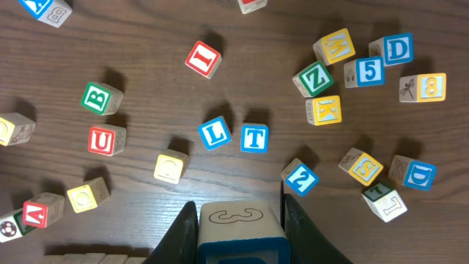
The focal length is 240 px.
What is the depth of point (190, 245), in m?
0.073
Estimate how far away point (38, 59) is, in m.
0.296
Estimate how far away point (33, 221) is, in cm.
29.4
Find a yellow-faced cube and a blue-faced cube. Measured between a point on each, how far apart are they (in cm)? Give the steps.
Yellow-faced cube: pixel (171, 162), depth ≈ 27.7 cm
Blue-faced cube: pixel (214, 131), depth ≈ 27.1 cm
Gap across the image ≈ 6.2 cm
Depth gap = 27.7 - 27.1 = 0.6 cm
Total distance = sqrt(gap across the image^2 + depth gap^2) = sqrt(6.2^2 + 0.6^2) = 6.2 cm
